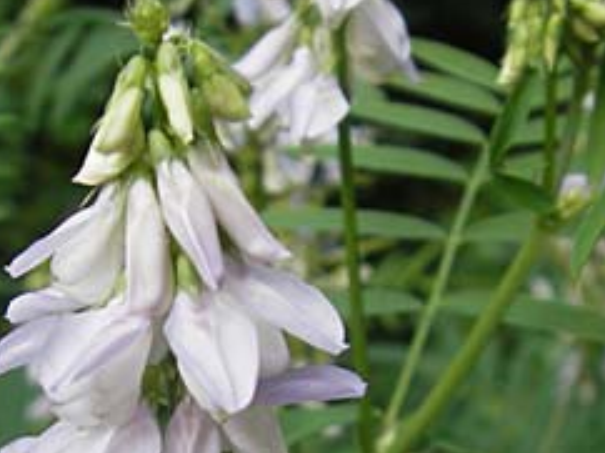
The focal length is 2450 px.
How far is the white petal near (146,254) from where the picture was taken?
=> 27.8 centimetres.
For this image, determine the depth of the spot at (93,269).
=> 28.3 centimetres.
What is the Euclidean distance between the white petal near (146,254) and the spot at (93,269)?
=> 0.8 centimetres.
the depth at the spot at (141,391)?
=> 28.6 centimetres.
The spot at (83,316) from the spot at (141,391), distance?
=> 1.2 centimetres.
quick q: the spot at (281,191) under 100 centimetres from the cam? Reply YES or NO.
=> YES.
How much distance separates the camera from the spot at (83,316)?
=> 28.1 centimetres.
